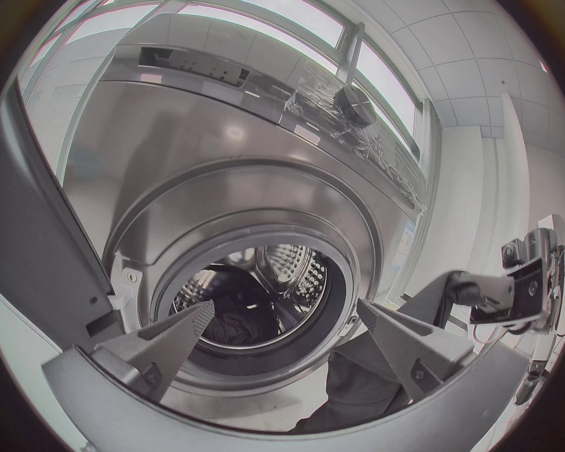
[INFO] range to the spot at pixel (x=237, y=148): 125 millimeters
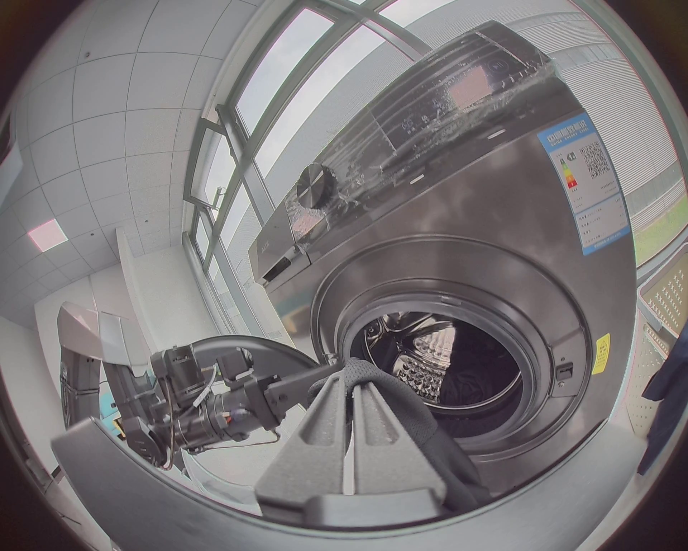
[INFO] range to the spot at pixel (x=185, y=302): 2779 millimeters
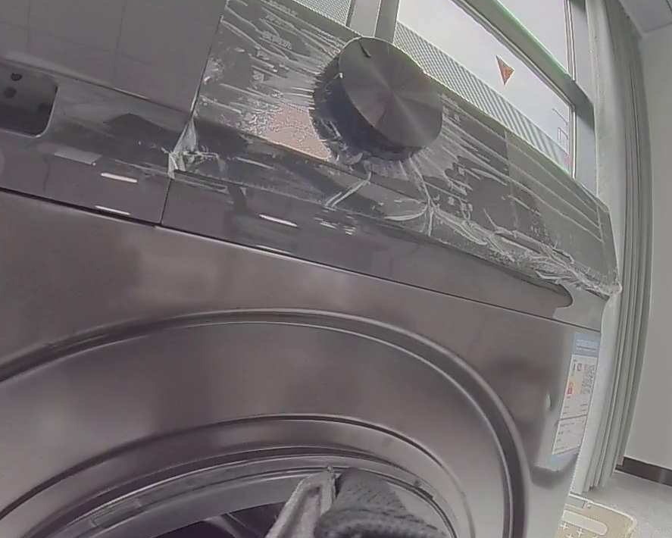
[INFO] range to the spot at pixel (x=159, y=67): 123 millimeters
